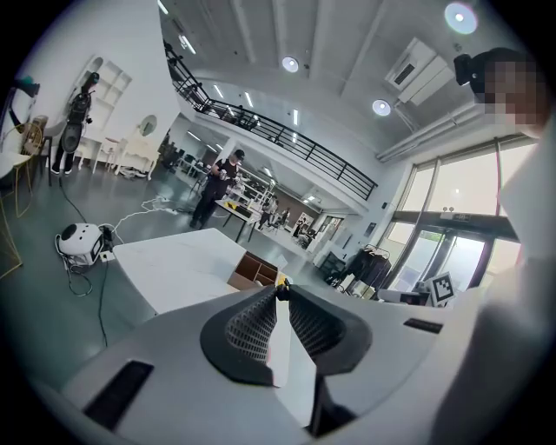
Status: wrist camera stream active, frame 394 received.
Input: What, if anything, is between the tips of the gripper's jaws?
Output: Something small and yellow appears at the tips of the jaws, but it isn't clear whether it is being gripped.
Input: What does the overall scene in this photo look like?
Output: It is a wide fisheye view of a large, bright indoor workspace with a high white ceiling, a railed upper level and tall windows on the right. A white table with a brown divided box stands beyond the gripper, and people and equipment can be seen around the room.
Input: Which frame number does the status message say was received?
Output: Frame 394
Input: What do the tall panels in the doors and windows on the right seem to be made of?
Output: They seem to be made of glass.
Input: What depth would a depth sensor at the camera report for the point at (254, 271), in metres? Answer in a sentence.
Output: It's roughly 0.62 m from the lens.
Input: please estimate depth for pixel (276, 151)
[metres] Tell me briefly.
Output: 3.99 m from the camera.
